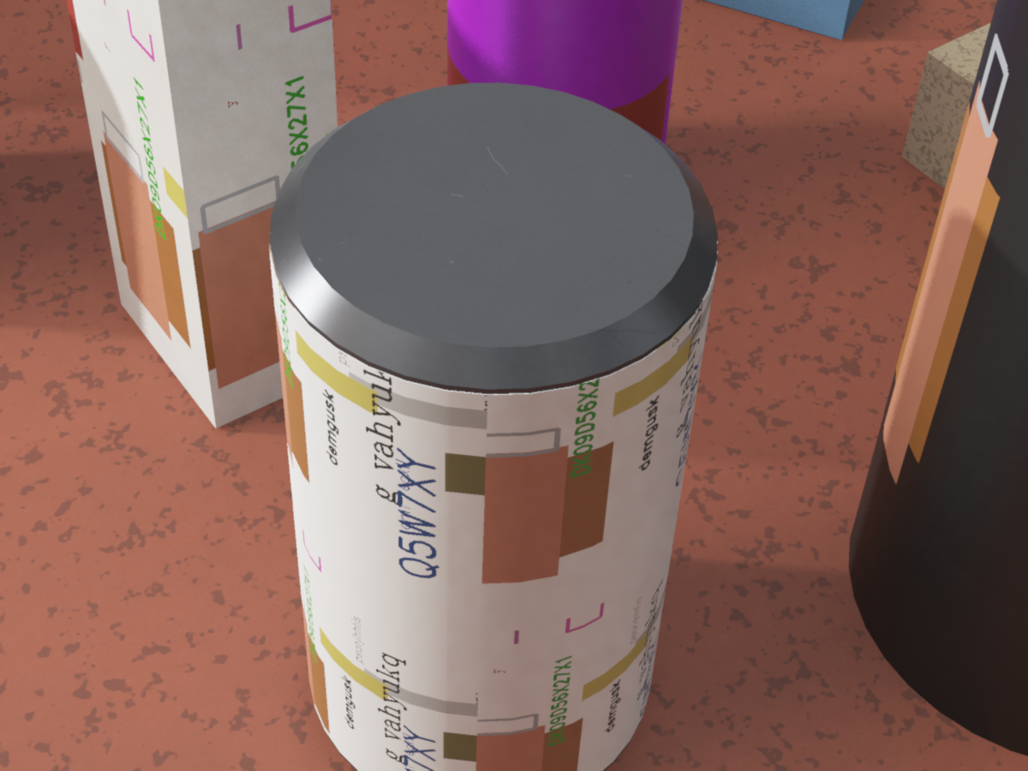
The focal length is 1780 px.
Looking through the camera, point (728, 690) is about 34.9 cm away.
Measured from the camera, point (910, 284) is 42.9 cm away.
Of point (710, 193) and the can seen at (487, 421), the one with the larger depth is point (710, 193).
In camera coordinates, point (351, 550) has a depth of 27.8 cm.
In the real scene, point (109, 269) and the can seen at (487, 421) are separated by 20.4 cm, point to point.
Point (611, 151) lies at roughly 26.9 cm from the camera.
From point (930, 532) to point (910, 284) it is 11.9 cm.
